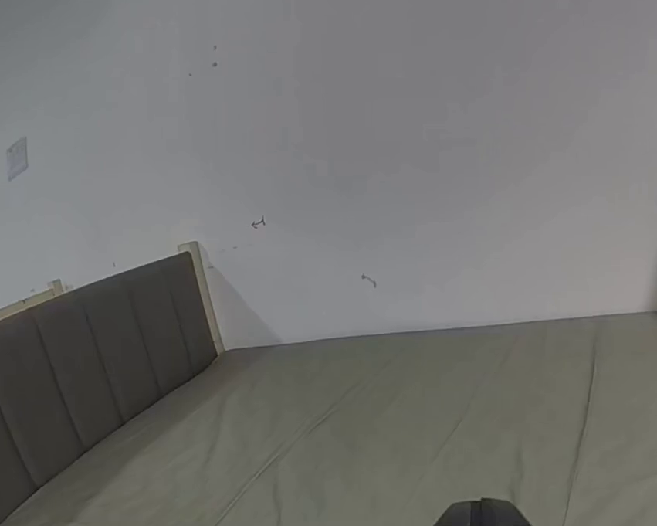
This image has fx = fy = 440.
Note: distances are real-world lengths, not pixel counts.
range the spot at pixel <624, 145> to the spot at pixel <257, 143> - 106.1 centimetres
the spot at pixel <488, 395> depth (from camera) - 75.5 centimetres
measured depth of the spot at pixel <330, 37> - 120.9 centimetres
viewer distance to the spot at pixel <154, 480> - 73.4 centimetres
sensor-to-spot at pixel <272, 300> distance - 143.6 centimetres
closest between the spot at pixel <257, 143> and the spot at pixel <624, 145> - The spot at pixel <624, 145>
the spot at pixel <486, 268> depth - 115.4 centimetres
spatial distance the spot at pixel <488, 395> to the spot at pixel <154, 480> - 65.9 centimetres
